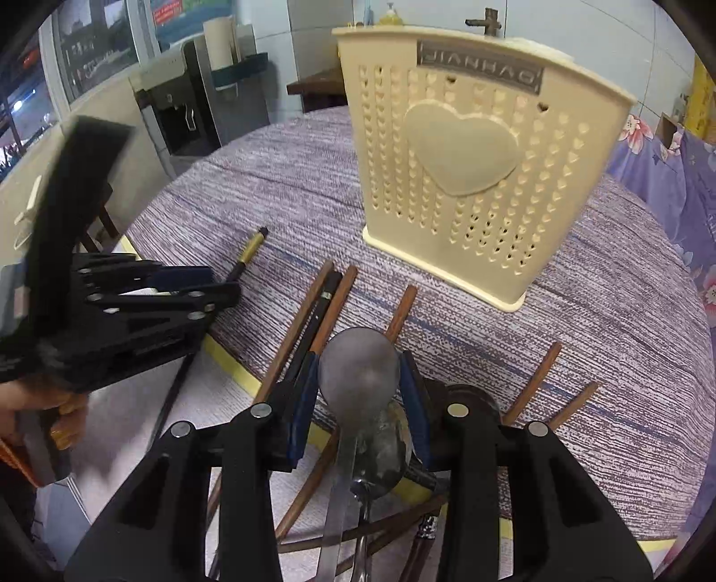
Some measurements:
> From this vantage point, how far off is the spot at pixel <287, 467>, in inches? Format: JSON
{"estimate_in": 2.4}
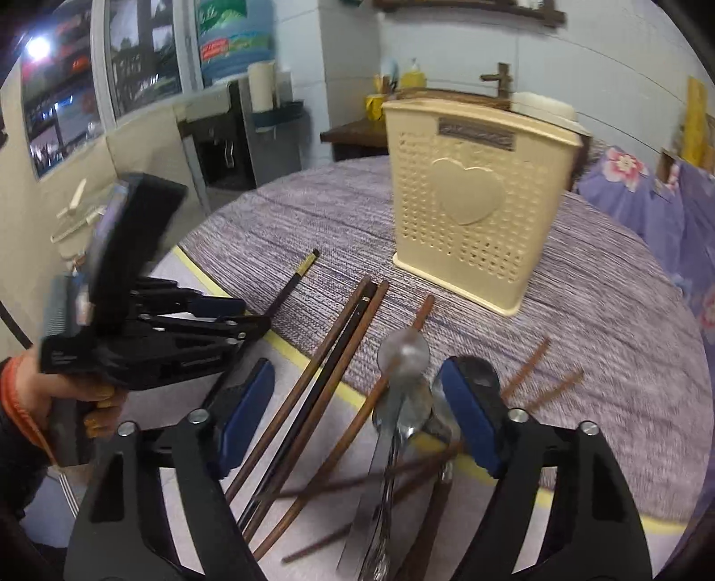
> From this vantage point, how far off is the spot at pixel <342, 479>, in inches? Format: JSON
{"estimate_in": 5.3}
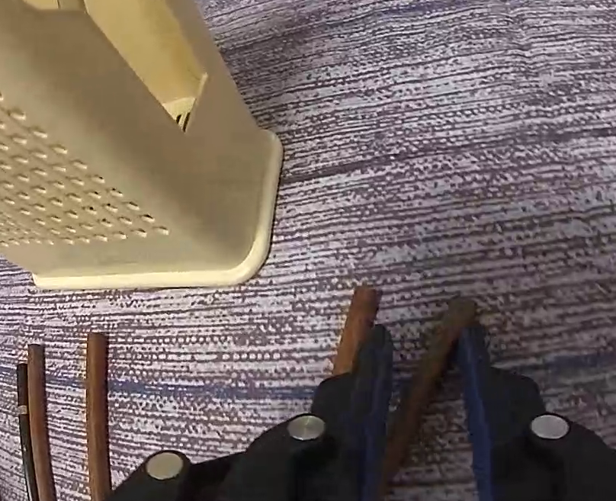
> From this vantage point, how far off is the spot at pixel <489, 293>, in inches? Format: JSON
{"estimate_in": 5.0}
